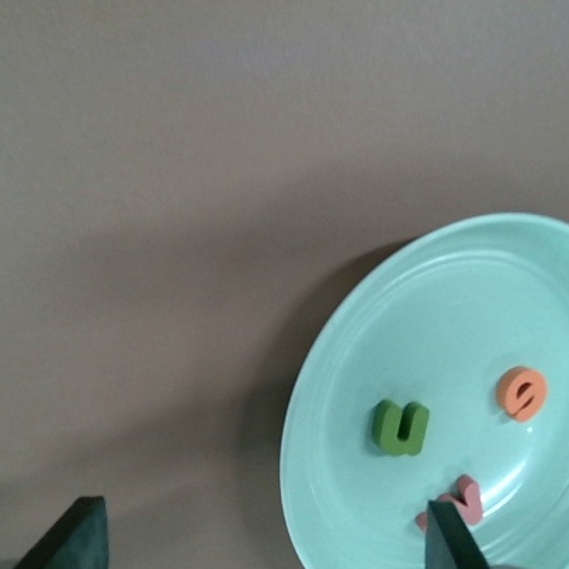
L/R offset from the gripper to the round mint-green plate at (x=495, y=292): right 10cm
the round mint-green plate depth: 25cm
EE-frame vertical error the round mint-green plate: up 6cm
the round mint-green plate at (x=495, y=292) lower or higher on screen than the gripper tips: higher
